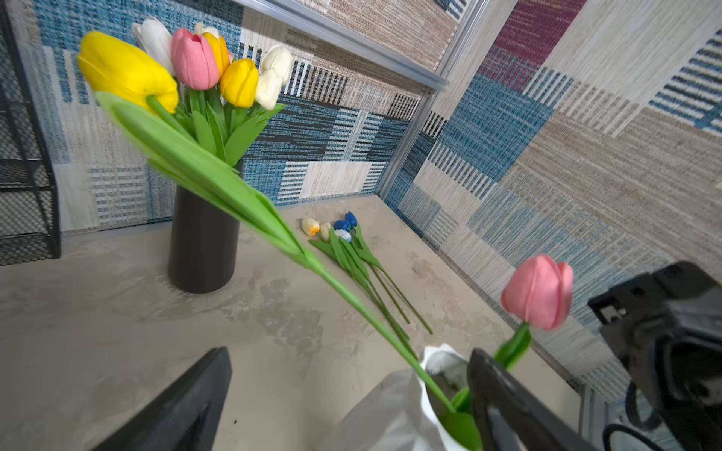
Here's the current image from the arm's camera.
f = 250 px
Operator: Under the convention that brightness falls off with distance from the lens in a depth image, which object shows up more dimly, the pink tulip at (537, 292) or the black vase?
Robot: the black vase
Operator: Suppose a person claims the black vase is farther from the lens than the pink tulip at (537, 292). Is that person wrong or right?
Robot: right
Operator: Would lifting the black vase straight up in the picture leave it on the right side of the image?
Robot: no
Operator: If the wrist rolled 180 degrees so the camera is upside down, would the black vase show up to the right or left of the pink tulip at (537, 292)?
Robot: right
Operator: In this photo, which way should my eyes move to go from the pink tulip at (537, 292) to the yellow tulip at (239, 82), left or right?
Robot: left
